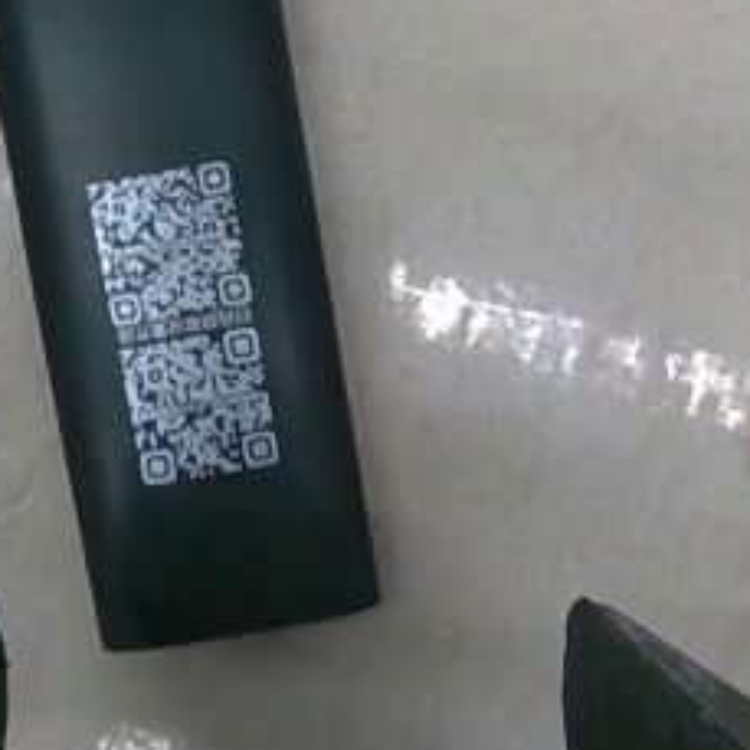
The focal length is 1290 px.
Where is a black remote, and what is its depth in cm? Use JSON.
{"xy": [155, 165], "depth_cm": 16.7}
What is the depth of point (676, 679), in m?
0.117
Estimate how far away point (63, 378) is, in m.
0.173
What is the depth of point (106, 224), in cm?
16.8
